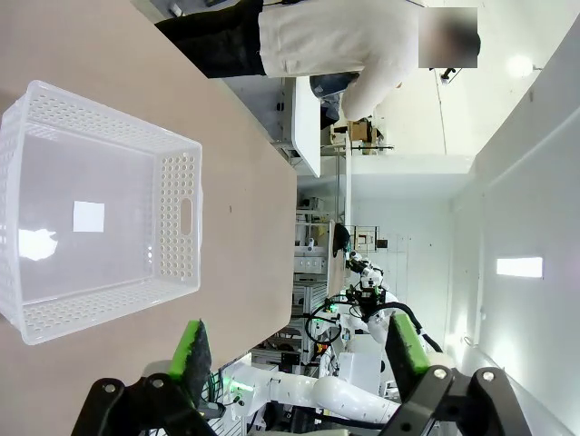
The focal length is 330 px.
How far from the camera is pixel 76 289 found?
1.032 ft

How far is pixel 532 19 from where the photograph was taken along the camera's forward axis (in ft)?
8.00

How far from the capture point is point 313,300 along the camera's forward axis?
2.43 m

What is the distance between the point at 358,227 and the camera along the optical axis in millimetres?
4782

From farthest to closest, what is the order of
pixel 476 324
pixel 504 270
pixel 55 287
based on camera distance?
pixel 476 324
pixel 504 270
pixel 55 287

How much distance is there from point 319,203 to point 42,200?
437.4cm

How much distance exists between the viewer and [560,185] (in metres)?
2.01

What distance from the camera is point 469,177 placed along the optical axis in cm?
407.9

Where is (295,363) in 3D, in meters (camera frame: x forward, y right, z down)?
(2.294, 0.041, 1.087)

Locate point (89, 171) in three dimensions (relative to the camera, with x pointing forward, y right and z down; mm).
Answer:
(335, -236, -56)

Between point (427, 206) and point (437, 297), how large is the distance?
1386 millimetres

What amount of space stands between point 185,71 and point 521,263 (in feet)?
10.95

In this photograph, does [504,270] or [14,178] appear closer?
[14,178]

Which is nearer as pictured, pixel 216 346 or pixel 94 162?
pixel 94 162

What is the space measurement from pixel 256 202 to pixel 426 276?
4411mm

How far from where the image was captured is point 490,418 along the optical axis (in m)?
0.07

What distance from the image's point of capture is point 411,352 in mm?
103
